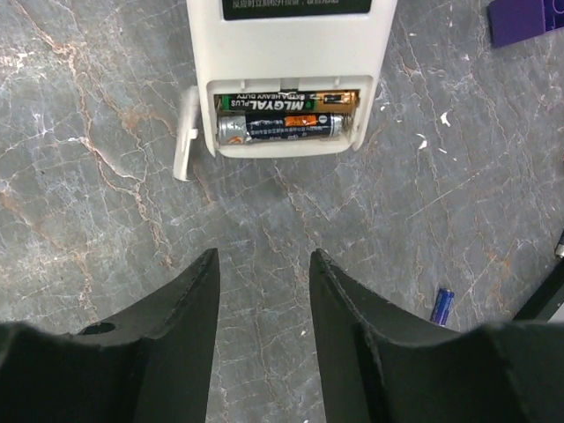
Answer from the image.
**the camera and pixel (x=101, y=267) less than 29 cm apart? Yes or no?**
yes

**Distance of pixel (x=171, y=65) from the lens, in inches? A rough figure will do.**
approx. 9 in

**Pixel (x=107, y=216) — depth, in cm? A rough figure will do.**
approx. 22 cm

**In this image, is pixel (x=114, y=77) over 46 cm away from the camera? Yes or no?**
no

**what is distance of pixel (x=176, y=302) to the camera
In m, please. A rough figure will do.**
approx. 0.09 m

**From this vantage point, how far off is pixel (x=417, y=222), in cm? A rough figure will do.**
approx. 29 cm

